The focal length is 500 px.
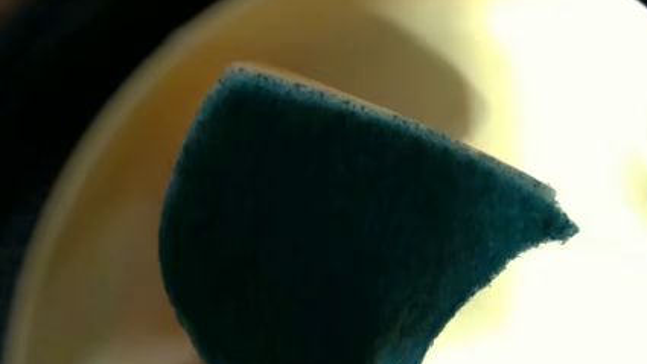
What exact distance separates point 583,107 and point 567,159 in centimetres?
1.4

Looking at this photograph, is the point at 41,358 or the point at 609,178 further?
the point at 609,178

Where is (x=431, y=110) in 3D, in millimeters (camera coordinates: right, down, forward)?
(26, -17, 121)

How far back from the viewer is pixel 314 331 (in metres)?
0.087

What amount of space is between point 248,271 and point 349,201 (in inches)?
0.87

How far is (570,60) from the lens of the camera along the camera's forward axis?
12.6 cm

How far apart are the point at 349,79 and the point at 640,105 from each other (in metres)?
0.083

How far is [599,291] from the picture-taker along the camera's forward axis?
13.5 centimetres

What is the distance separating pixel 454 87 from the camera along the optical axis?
121 mm

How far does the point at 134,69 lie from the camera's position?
106 millimetres

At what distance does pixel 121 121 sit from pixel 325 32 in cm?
4.8

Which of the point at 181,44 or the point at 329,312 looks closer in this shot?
the point at 329,312

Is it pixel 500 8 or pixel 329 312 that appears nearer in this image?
pixel 329 312

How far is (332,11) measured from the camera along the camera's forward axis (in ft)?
0.369

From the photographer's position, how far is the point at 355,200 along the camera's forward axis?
0.086 metres

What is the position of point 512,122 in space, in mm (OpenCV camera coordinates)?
(48, -15, 126)

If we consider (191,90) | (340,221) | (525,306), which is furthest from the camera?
(525,306)

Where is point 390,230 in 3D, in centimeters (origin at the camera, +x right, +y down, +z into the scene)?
(1.2, 0.9, 8.7)

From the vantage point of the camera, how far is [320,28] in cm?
11.3

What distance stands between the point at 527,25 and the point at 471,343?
0.265 ft

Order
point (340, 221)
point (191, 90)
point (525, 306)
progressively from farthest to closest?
point (525, 306) > point (191, 90) > point (340, 221)

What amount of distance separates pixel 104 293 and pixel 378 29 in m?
0.083

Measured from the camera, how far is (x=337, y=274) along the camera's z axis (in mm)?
87
